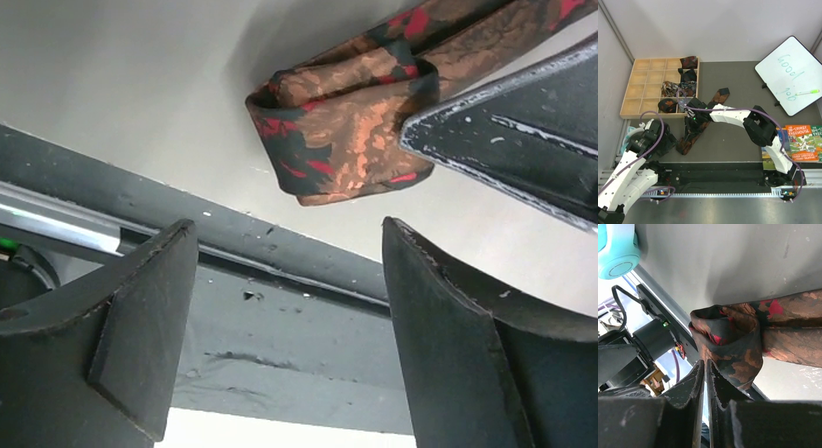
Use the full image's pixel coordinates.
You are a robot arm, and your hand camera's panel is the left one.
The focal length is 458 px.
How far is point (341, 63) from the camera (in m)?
0.19
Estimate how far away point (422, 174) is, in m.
0.20
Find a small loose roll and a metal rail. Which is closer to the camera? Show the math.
Small loose roll: pixel (343, 126), depth ≈ 19.0 cm
Metal rail: pixel (45, 202), depth ≈ 23.2 cm
Comparison: 19.0 < 23.2
Answer: small loose roll
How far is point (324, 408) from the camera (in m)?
0.36
